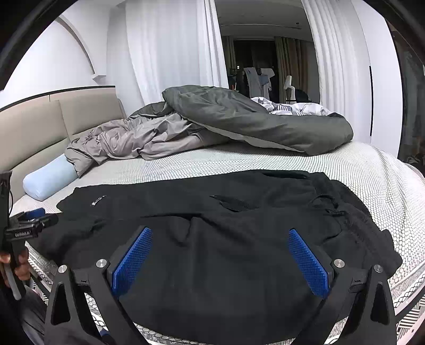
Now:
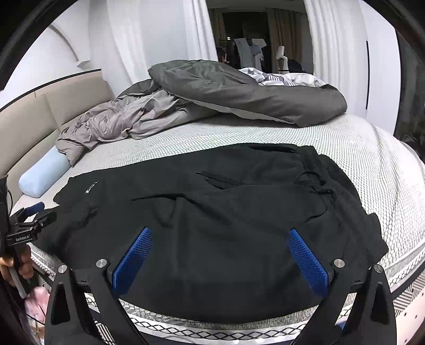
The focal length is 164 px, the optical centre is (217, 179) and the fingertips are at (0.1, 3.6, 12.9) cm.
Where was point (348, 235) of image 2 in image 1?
[364, 250]
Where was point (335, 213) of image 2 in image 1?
[350, 232]
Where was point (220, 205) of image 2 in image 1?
[239, 226]
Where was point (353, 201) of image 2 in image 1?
[367, 220]
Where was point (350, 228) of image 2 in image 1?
[365, 245]
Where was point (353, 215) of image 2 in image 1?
[367, 232]
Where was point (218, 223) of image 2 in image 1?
[236, 244]
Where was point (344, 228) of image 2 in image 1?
[360, 245]
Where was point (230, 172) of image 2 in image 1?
[243, 197]
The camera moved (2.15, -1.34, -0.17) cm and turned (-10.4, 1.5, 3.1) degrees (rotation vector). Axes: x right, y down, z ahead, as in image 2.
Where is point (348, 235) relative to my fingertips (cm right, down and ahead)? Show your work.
In image 1: (364, 250)
Lens distortion: too large to triangulate
Estimated depth ≈ 14.1 cm
Right of the camera ≈ 15.8 cm
Down from the camera ≈ 6.7 cm
From the fingertips = (right, down, depth) - fingertips = (15.8, 6.7, 14.1) - (0.1, 3.6, 12.9) = (15.7, 3.1, 1.2) cm
Between the fingers? no
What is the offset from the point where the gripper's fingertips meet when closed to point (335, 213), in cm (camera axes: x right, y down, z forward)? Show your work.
In image 1: (350, 232)
Lens distortion: too large to triangulate
Estimated depth ≈ 17.5 cm
Right of the camera ≈ 15.9 cm
Down from the camera ≈ 4.6 cm
From the fingertips = (right, down, depth) - fingertips = (15.9, 4.6, 17.5) - (0.1, 3.6, 12.9) = (15.8, 1.0, 4.6) cm
Between the fingers? no
